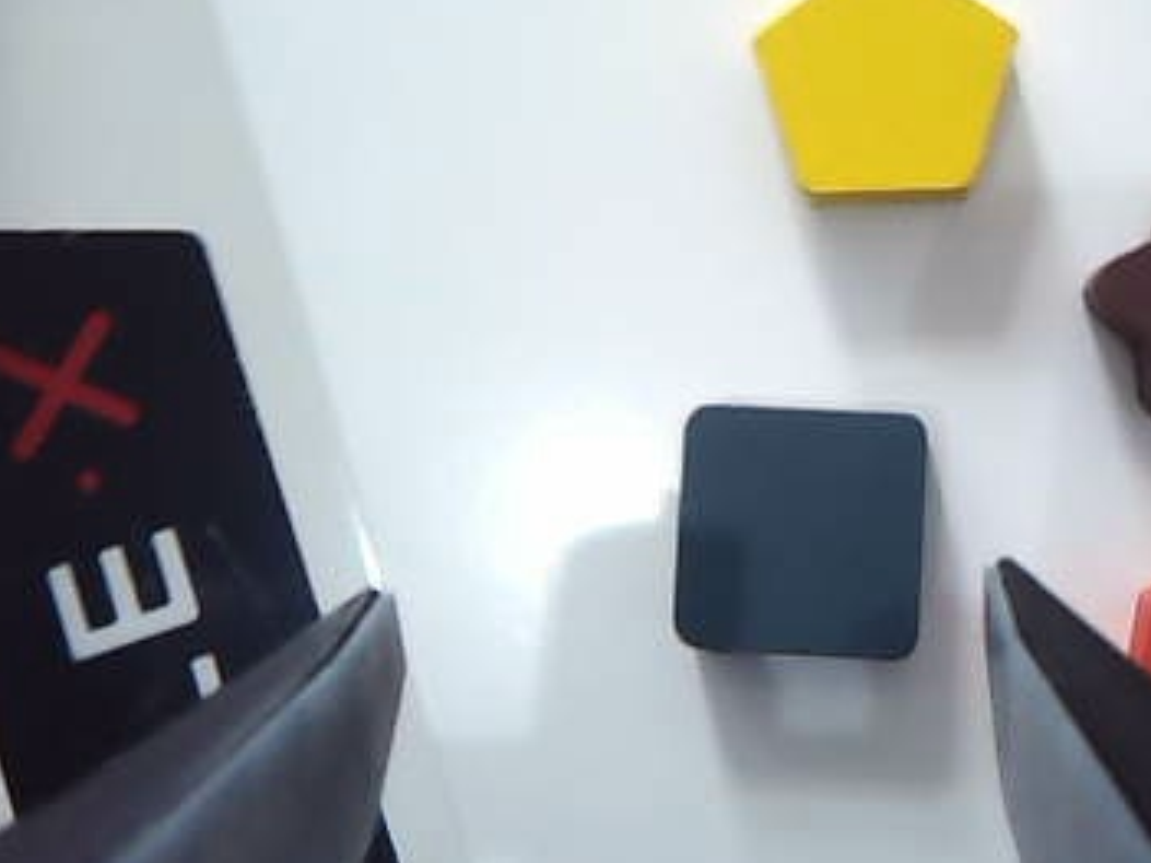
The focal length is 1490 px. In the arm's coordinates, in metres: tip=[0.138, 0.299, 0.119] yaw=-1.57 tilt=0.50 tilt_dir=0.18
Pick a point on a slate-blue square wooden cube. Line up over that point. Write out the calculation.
Slate-blue square wooden cube: pixel (805, 503)
Where the gripper would land: (738, 568)
Offset right in the picture ≈ 0.009 m
Offset up in the picture ≈ 0.009 m
Picture right, in the arm's axes = (cos(yaw), sin(yaw)) = (cos(-1.57), sin(-1.57)) = (0.001, -1.000)
Picture up, in the arm's axes = (-sin(yaw), cos(yaw)) = (1.000, 0.001)
Move = offset right × picture right + offset up × picture up = 0.009 × (0.001, -1.000) + 0.009 × (1.000, 0.001) = (0.009, -0.009) m
Goal = tip + move = (0.138, 0.299) + (0.009, -0.009) = (0.147, 0.290) m
Distance to move = √(0.009² + (-0.009)²) = 0.013 m
Lined up before the move (within 0.02 m)? 0.013 < 0.02, so yes
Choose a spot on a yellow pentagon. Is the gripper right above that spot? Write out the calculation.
Yellow pentagon: pixel (883, 63)
Where the gripper would land: (738, 568)
Offset right in the picture ≈ 0.015 m
Offset up in the picture ≈ 0.068 m
Picture right, in the arm's axes = (cos(yaw), sin(yaw)) = (cos(-1.57), sin(-1.57)) = (0.001, -1.000)
Picture up, in the arm's axes = (-sin(yaw), cos(yaw)) = (1.000, 0.001)
Move = offset right × picture right + offset up × picture up = 0.015 × (0.001, -1.000) + 0.068 × (1.000, 0.001) = (0.068, -0.015) m
Goal = tip + move = (0.138, 0.299) + (0.068, -0.015) = (0.206, 0.284) m
Distance to move = √(0.068² + (-0.015)²) = 0.070 m
Lined up (within 0.02 m)? 0.070 ≥ 0.02, so no
